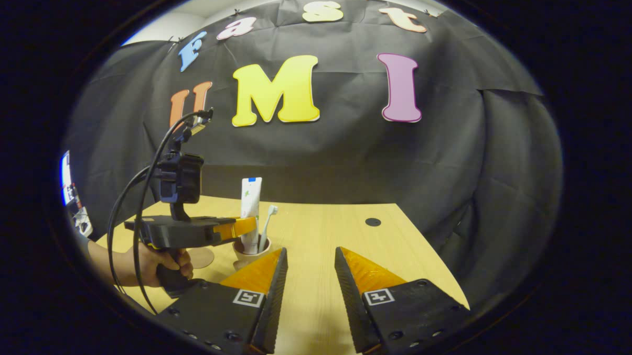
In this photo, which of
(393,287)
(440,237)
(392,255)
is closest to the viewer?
(393,287)

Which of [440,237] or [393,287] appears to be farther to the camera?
[440,237]

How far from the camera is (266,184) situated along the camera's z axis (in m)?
0.670

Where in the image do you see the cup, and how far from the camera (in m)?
(250,250), 0.279 m

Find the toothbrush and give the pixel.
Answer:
(266, 226)

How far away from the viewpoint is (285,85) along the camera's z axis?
549 mm

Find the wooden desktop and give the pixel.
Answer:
(315,236)

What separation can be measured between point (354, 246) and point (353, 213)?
194mm

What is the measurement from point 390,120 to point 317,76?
0.323 m

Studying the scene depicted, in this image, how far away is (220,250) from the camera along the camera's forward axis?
0.339 m

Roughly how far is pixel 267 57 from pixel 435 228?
113.9 cm

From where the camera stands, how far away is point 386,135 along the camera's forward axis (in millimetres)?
541

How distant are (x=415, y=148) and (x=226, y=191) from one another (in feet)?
2.708

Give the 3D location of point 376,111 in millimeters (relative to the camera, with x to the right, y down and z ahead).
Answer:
(212, -260, 517)

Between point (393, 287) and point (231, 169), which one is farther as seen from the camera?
point (231, 169)

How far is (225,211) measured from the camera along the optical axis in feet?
1.845

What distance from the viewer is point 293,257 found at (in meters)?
0.348

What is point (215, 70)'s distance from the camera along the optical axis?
0.564 metres

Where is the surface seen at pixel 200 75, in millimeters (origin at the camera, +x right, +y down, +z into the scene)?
(-617, -625, 575)

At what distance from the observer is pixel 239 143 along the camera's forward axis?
63.7 cm
